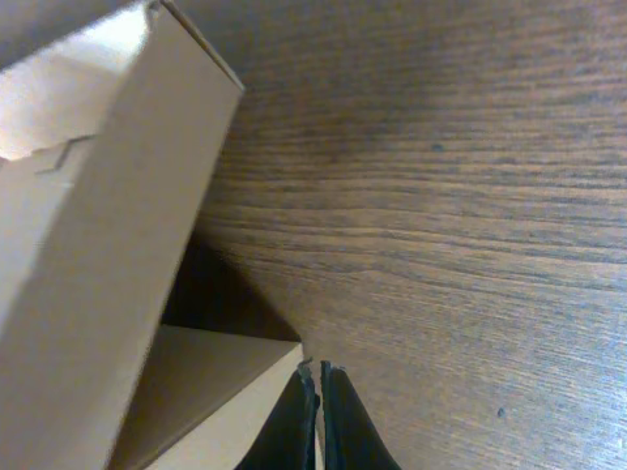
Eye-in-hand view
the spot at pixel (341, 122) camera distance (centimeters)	15
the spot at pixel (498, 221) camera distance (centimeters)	13
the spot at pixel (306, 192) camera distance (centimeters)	17
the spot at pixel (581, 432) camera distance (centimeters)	13
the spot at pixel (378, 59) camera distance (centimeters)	14
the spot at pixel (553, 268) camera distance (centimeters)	12
